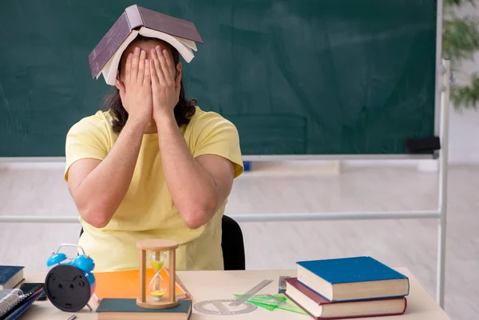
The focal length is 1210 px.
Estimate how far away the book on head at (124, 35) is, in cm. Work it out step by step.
Endpoints: (88, 61), (196, 29)
Actual span ≈ 27.1 cm
Span in the image = sqrt((196 - 88)^2 + (61 - 29)^2) = 113 px
Distance = focal length * actual span / span in the image = 1210 * 27.1 / 113 = 290.2 cm
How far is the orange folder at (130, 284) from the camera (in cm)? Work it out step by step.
Endpoints: (94, 293), (188, 292)
Actual span ≈ 19.6 cm
Span in the image = sqrt((188 - 94)^2 + (293 - 292)^2) = 94 px
Distance = focal length * actual span / span in the image = 1210 * 19.6 / 94 = 252.3 cm
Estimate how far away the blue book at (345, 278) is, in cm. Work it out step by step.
Endpoints: (302, 283), (405, 275)
Actual span ≈ 20.7 cm
Span in the image = sqrt((405 - 302)^2 + (283 - 275)^2) = 103 px
Distance = focal length * actual span / span in the image = 1210 * 20.7 / 103 = 243.2 cm
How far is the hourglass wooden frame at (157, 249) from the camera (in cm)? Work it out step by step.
Endpoints: (157, 239), (157, 309)
Actual span ≈ 13.4 cm
Span in the image = 309 - 239 = 70 px
Distance = focal length * actual span / span in the image = 1210 * 13.4 / 70 = 231.6 cm
